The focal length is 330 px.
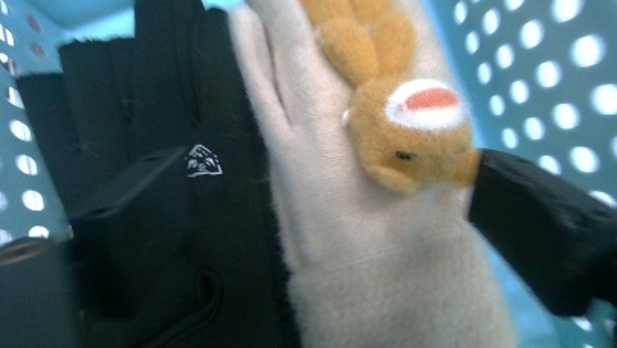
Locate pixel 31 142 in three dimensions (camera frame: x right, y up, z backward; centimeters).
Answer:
(-11.8, 1.3, -14.0)

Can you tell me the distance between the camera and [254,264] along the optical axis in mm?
130

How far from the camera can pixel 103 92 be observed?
13.9cm

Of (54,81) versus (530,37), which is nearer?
(530,37)

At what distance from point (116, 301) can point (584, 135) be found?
136mm

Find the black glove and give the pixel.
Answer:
[170, 190]

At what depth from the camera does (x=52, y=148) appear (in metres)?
0.14

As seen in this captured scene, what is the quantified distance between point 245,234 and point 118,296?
0.220 feet

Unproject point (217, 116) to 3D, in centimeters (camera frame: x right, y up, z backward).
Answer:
(-3.8, 2.4, -13.8)

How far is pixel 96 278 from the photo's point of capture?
0.06 m

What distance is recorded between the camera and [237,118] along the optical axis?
0.14 metres

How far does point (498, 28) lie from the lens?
125 mm

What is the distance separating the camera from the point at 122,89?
0.14 metres

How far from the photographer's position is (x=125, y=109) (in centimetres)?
13.9

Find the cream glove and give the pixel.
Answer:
(353, 257)

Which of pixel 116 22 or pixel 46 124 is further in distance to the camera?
pixel 116 22

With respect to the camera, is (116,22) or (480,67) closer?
(480,67)

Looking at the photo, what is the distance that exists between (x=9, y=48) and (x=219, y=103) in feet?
0.31

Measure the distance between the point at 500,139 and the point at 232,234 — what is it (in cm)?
11.9
